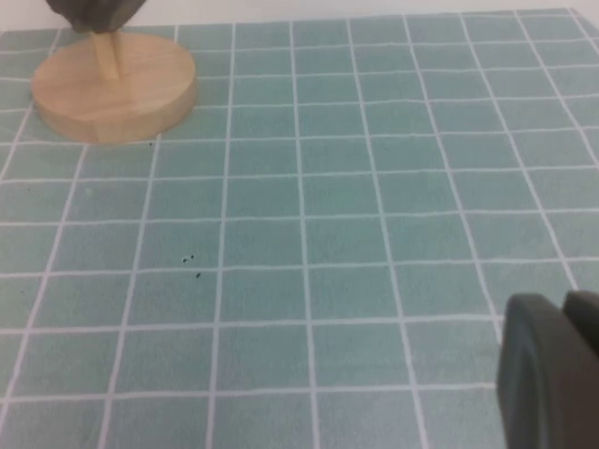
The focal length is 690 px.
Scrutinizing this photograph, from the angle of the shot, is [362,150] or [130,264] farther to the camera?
[362,150]

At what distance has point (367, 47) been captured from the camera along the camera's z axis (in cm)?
55.1

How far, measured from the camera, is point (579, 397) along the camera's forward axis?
7.1 cm

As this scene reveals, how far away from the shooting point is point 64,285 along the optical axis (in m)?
0.37

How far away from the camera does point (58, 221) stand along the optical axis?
41.0 cm

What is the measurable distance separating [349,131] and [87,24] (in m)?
0.18

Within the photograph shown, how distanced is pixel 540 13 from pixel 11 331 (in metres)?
0.48

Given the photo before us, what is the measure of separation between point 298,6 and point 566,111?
0.763 feet

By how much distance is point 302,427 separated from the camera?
31.1cm

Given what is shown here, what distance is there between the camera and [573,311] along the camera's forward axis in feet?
0.34

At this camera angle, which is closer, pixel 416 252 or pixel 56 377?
pixel 56 377

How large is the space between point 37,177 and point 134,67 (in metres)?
0.11

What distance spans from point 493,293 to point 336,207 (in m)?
0.10

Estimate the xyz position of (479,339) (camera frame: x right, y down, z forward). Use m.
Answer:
(0.090, 0.057, 0.345)

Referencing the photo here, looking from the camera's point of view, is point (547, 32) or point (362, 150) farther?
point (547, 32)

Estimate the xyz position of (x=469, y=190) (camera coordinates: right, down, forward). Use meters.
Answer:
(0.105, -0.021, 0.425)

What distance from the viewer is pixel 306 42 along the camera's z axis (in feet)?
1.83

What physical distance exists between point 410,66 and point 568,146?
0.14m

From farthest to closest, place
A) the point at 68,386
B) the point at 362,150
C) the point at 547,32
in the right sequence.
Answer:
the point at 547,32, the point at 362,150, the point at 68,386

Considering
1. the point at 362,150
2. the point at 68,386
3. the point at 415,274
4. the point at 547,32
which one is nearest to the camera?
the point at 68,386

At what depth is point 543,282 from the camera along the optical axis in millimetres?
371

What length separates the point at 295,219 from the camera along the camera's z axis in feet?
1.34

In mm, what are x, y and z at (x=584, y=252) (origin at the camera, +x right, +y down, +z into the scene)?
(158, 15, 387)
